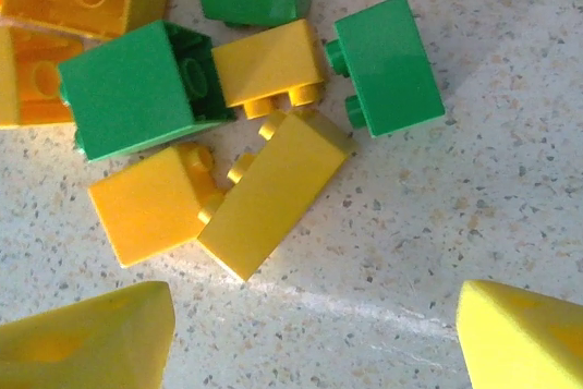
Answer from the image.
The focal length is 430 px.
Figure out the distance from the fingertips to the slanted yellow plastic brick. In mm, please.
Answer: 33mm.
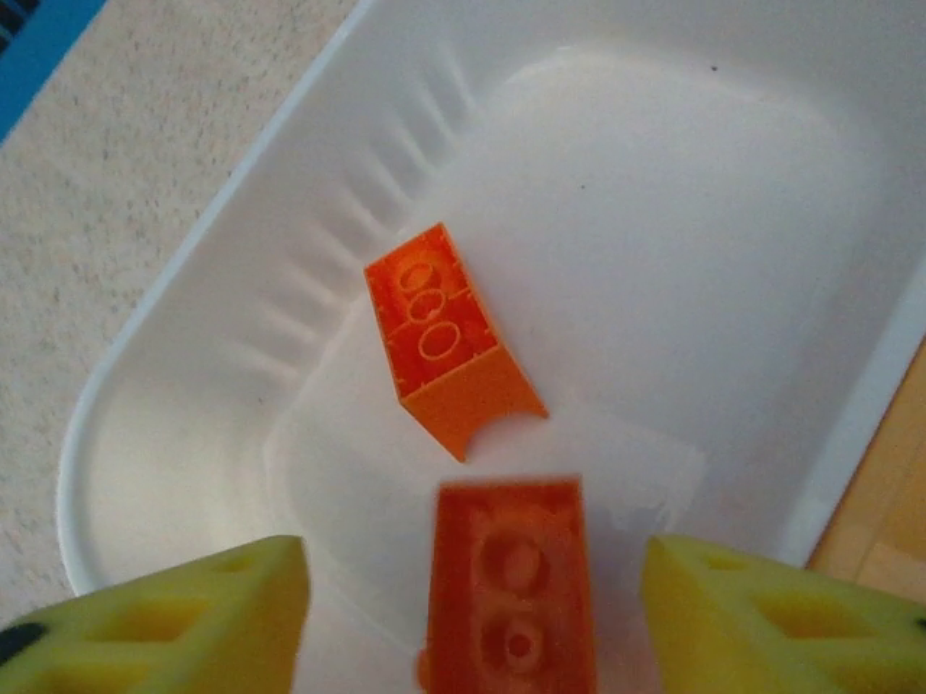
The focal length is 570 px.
Figure out the distance from the fingertips to the white tray @ column 695, row 217. In mm, please.
Answer: 140mm.
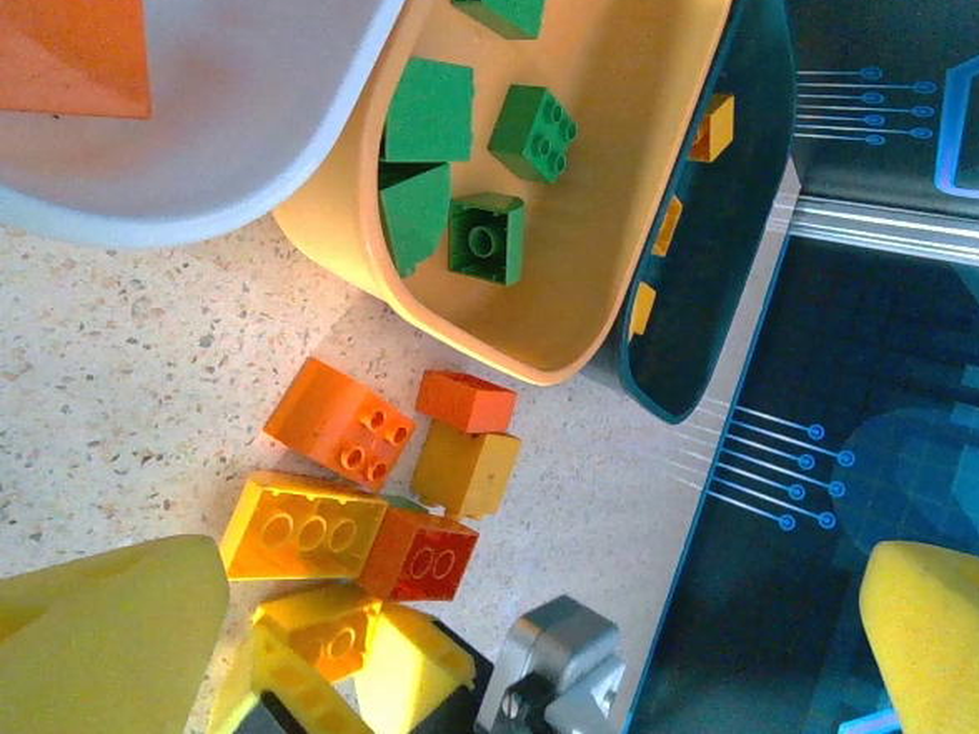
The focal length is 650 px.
Figure out the distance from the fingertips to the orange-yellow tray @ column 616, row 252. In mm, please.
Answer: 212mm.
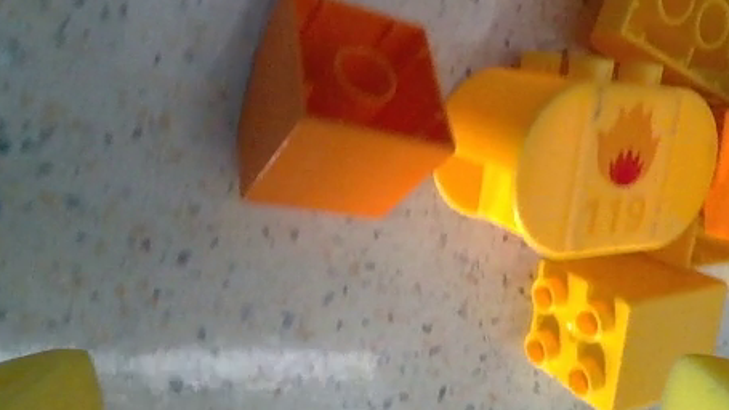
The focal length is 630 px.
Figure out the distance from the fingertips to the orange-red brick @ column 338, row 101. In mm, please.
Answer: 48mm.
